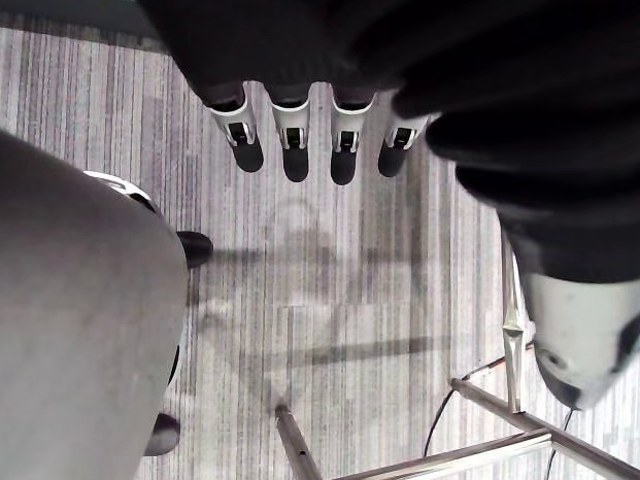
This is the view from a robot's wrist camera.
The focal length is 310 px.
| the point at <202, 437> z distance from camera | 0.552 m. |
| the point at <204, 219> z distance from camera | 0.579 m. |
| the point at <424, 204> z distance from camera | 0.706 m. |
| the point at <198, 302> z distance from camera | 0.566 m. |
